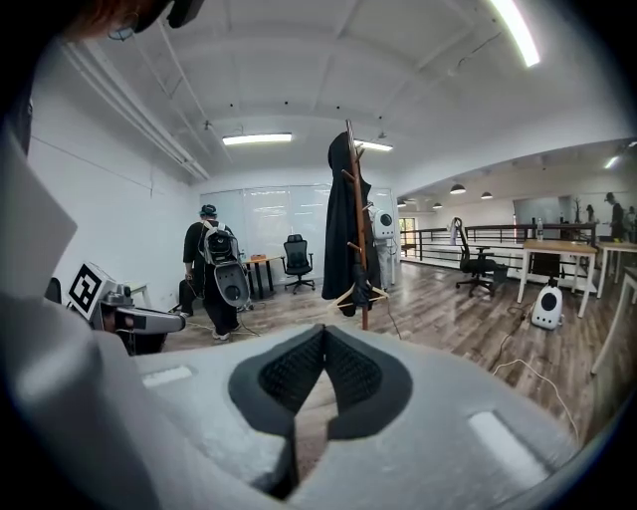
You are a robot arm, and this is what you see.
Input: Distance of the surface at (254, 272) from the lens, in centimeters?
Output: around 305 centimeters
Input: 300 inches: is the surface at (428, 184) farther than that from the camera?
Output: nope
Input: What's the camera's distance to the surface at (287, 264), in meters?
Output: around 3.25 meters
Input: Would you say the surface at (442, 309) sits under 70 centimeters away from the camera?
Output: nope
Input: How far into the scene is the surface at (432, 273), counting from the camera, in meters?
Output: around 3.02 meters
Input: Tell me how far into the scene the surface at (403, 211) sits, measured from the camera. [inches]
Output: around 186 inches
